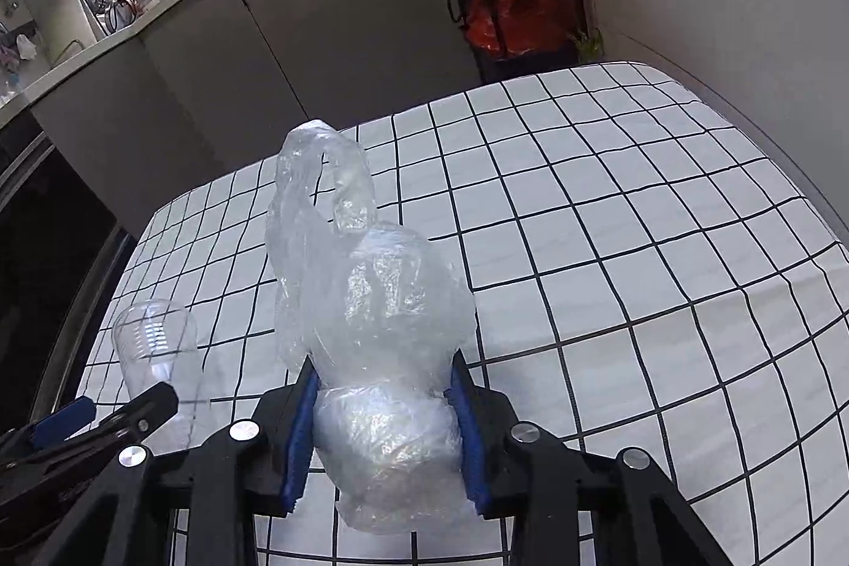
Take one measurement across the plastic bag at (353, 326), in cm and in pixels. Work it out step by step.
Actual size: about 6.4 cm
Opposite edges: (277, 335), (474, 313)
Size in pixels = sqrt((474 - 277)^2 + (335 - 313)^2) = 198 px
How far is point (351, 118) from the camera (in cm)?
108.1
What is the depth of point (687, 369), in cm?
13.4
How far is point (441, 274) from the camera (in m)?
0.108
